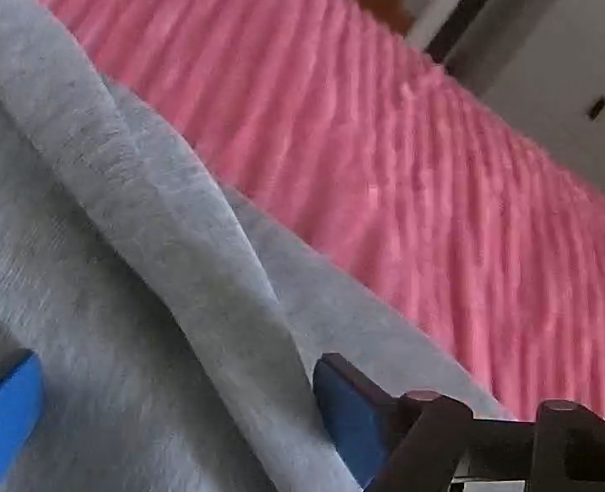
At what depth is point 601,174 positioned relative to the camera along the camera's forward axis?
1.186m

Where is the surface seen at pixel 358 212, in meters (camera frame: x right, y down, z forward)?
(0.021, -0.012, 0.234)

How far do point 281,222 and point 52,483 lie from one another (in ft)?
0.385

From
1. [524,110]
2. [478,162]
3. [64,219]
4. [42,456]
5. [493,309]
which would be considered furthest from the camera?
[524,110]

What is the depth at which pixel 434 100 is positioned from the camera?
322mm

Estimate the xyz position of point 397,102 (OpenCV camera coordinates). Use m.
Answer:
(0.046, -0.067, 0.294)

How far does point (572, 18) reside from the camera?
104.0cm

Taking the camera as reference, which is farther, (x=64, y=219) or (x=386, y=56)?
(x=386, y=56)

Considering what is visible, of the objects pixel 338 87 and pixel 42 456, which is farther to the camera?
pixel 338 87

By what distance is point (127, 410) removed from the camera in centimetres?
14.1

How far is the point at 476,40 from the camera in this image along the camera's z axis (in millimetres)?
1275

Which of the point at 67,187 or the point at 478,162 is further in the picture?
the point at 478,162

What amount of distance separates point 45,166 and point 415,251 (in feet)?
0.458

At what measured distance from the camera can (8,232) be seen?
0.484 ft

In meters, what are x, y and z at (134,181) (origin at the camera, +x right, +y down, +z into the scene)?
(-0.042, -0.016, 0.157)

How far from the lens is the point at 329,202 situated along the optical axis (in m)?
0.230

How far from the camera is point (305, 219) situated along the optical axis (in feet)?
0.722

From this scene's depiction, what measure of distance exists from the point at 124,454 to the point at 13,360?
0.109 feet

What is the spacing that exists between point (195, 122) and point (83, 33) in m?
0.058

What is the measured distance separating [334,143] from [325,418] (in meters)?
0.131

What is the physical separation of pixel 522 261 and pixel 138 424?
0.691 feet

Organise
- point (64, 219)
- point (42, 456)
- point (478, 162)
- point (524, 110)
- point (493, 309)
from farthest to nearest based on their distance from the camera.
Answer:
point (524, 110), point (478, 162), point (493, 309), point (64, 219), point (42, 456)

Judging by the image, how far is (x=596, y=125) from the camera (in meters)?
1.135
